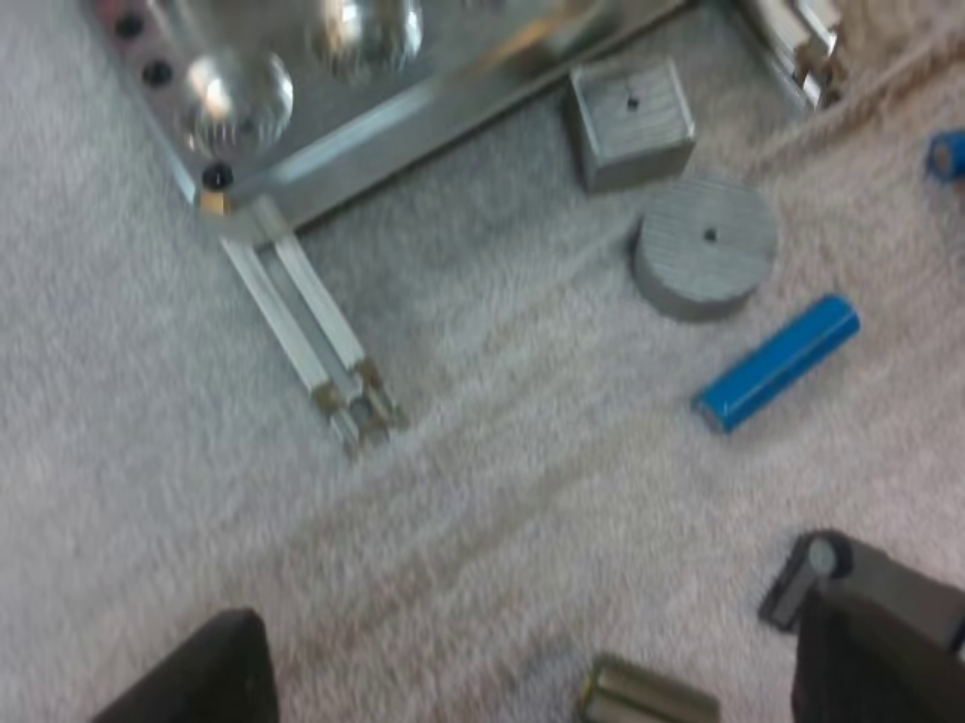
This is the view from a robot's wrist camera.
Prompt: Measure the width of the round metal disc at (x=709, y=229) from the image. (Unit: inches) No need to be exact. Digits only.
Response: 2

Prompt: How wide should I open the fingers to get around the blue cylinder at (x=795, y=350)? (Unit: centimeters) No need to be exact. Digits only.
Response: 2

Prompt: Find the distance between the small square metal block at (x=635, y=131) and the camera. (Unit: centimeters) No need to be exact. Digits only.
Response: 34

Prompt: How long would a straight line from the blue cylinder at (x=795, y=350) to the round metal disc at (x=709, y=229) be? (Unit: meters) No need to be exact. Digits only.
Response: 0.05

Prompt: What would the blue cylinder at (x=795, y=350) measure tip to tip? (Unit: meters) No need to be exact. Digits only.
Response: 0.07

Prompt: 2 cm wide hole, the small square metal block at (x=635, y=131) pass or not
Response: No

